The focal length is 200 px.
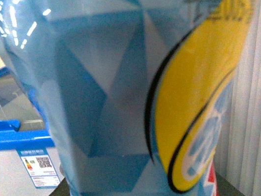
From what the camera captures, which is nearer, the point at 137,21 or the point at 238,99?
the point at 137,21

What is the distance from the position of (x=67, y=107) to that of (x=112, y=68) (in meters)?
0.016

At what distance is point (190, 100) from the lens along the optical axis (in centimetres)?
5.5

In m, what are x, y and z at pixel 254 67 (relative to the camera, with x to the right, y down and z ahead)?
(0.299, -0.073, 0.485)

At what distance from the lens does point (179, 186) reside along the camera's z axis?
6.5cm

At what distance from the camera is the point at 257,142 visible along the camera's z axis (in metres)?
0.517

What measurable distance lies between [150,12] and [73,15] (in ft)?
0.060

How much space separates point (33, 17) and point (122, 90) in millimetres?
28

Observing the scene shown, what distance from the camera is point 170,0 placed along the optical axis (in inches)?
1.89

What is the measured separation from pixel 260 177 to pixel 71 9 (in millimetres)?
648

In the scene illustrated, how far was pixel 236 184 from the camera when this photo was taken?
658 mm

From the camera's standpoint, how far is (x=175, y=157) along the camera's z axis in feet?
0.198

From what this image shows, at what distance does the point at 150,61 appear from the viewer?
0.050m

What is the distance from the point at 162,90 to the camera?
0.052 meters

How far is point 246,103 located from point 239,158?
0.633ft

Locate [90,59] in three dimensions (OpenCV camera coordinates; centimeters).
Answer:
(-1.0, -1.0, 4.8)

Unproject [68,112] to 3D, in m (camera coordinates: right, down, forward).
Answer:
(-0.017, 0.004, 0.053)

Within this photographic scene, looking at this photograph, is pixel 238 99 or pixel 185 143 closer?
pixel 185 143

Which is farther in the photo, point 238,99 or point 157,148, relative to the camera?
point 238,99

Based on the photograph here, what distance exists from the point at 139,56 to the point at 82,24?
0.016 meters

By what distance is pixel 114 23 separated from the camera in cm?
4.7
